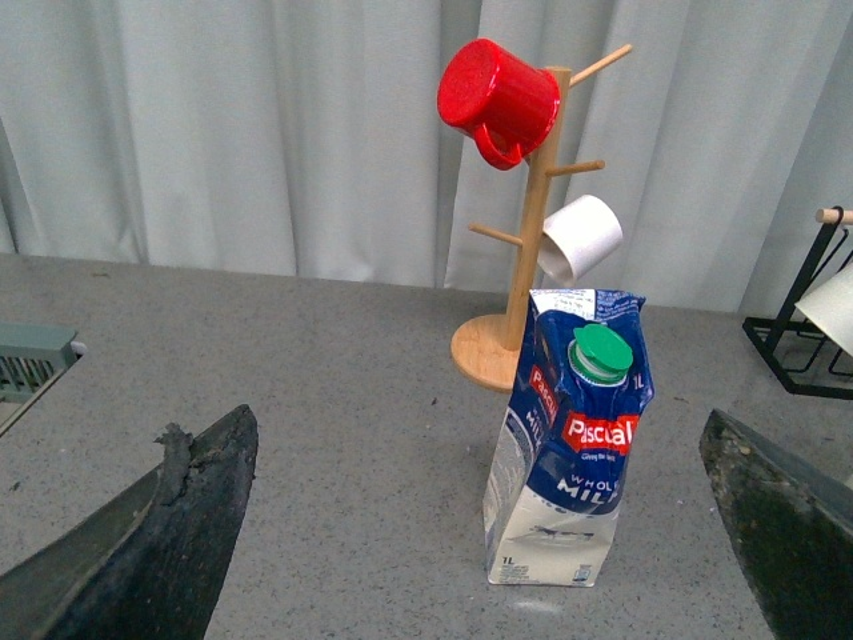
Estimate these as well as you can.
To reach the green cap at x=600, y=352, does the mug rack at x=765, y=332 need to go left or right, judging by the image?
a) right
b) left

b) left

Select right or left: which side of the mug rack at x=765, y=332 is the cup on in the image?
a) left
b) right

a) left

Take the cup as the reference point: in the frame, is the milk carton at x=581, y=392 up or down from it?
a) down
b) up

a) down

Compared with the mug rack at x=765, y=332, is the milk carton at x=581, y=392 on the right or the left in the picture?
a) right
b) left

b) left

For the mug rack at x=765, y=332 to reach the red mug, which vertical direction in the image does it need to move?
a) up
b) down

a) up

